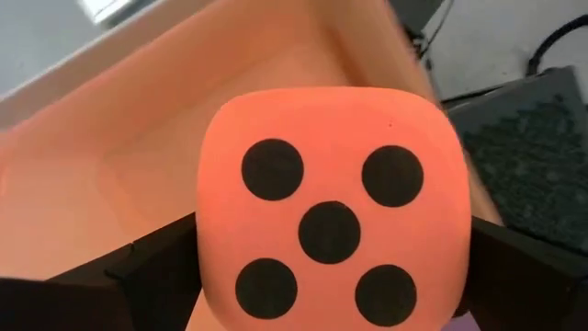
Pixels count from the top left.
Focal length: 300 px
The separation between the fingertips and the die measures 32 millimetres.
